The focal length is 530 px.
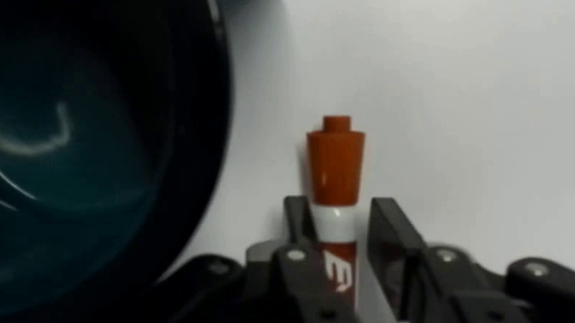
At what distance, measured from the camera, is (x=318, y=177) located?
0.561ft

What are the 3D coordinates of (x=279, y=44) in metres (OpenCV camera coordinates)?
(-0.003, -0.038, 0.175)

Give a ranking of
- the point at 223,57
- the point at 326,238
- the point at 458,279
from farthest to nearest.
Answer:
the point at 326,238, the point at 458,279, the point at 223,57

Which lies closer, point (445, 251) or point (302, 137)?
point (445, 251)

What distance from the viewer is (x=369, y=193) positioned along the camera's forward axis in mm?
181

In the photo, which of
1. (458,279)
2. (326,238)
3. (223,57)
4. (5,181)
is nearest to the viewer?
(223,57)

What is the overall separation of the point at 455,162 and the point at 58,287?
0.131 m

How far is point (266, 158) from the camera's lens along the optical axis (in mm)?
179

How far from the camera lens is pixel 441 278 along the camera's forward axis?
12.0 cm

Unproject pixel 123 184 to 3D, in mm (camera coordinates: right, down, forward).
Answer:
(-50, 7, 160)

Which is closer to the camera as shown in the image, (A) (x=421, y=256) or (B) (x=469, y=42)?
(A) (x=421, y=256)

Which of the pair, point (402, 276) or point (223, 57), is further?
point (402, 276)

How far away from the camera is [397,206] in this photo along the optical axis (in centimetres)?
16.0

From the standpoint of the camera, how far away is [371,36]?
0.176 m

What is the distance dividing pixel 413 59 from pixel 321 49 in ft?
0.097

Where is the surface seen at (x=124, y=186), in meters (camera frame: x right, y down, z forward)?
(-0.050, 0.008, 0.160)

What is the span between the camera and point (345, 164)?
0.168 m

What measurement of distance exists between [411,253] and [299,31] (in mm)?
81

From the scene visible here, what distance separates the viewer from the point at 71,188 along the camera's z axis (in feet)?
0.513

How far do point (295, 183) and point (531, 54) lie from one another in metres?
0.085

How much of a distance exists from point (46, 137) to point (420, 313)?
0.383ft

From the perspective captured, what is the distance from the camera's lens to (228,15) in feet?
0.572
